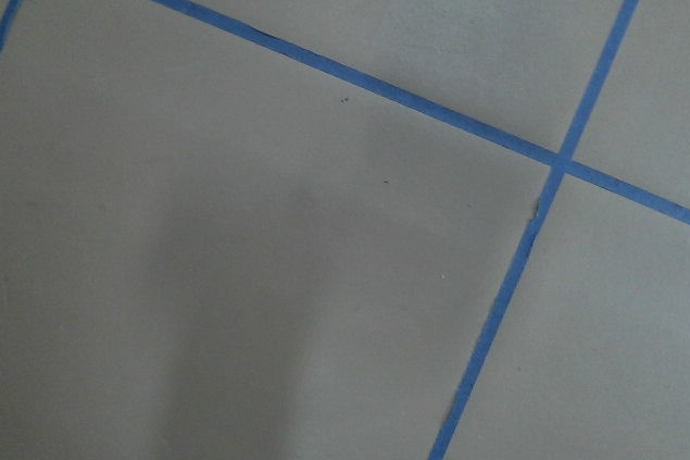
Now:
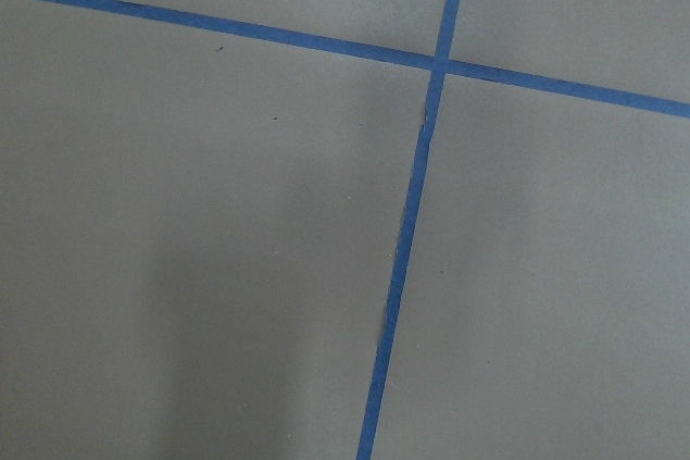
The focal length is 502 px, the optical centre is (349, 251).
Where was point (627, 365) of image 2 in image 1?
out of view
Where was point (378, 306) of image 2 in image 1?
[449, 389]
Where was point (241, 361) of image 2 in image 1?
[302, 415]
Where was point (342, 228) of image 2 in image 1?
[430, 305]
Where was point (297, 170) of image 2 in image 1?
[397, 237]
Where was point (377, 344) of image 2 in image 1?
[440, 426]
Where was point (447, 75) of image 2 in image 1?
[566, 175]
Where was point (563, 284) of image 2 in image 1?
[633, 405]
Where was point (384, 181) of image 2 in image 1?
[481, 267]
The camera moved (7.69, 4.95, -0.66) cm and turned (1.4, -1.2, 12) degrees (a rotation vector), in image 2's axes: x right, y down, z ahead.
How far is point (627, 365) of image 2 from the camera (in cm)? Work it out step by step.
Match in image 1: out of view, so can't triangulate
Estimated depth ≈ 35.6 cm
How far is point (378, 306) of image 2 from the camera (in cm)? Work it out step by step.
Match in image 1: (449, 389)
Lens distortion: small
Without the rotation = (449, 389) rotated by (-1.4, 1.2, -12) degrees = (489, 378)
Parallax in x = 489 - 378 = 111 px
Pixels from centre = 489 - 349 = 140 px
Depth = (focal length × move right - pixels from centre × move ahead) / parallax = (502 × 7.69 - 140 × (-0.66)) / 111 = (3860.38 - (-92.4)) / 111 = 3952.78 / 111 = 35.6 cm
